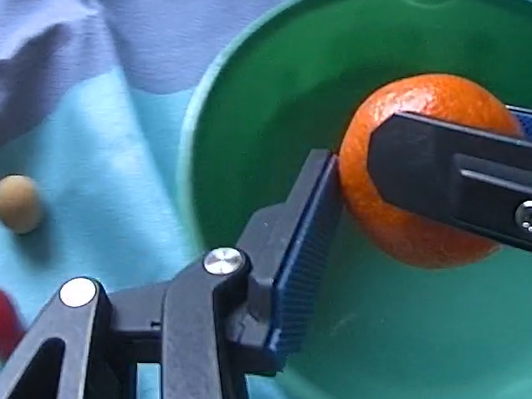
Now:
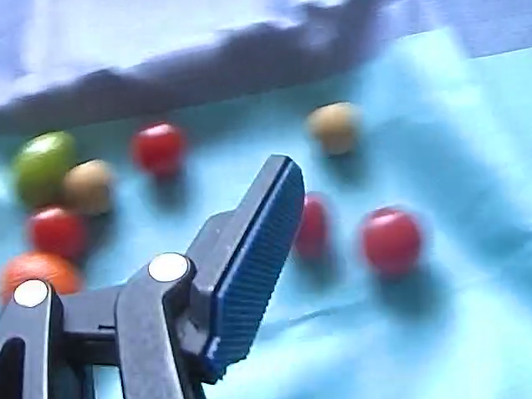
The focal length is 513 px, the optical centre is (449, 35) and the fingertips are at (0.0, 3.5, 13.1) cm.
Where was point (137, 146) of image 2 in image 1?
out of view
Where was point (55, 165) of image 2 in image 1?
out of view
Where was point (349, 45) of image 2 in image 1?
[24, 102]
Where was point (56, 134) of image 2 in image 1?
out of view
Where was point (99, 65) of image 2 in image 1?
out of view
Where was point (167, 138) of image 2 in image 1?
out of view
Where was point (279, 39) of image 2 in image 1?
out of view
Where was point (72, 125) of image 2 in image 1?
out of view
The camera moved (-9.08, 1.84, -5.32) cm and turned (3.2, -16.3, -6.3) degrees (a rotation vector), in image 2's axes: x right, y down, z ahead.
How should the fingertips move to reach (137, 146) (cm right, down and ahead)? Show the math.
Match in image 1: out of view, so can't triangulate
Estimated depth ≈ 21.4 cm
Right of the camera ≈ -15.3 cm
Down from the camera ≈ 5.5 cm
From the fingertips = (right, down, depth) - fingertips = (-15.3, 5.5, 21.4) - (0.0, 3.5, 13.1) = (-15.3, 2.0, 8.3) cm
Would the fingertips close on that exact spot? no
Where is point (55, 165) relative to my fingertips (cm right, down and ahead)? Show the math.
Match in image 1: out of view, so can't triangulate
Estimated depth ≈ 18.9 cm
Right of the camera ≈ -19.2 cm
Down from the camera ≈ 6.3 cm
From the fingertips = (right, down, depth) - fingertips = (-19.2, 6.3, 18.9) - (0.0, 3.5, 13.1) = (-19.2, 2.8, 5.8) cm
Would the fingertips close on that exact spot? no
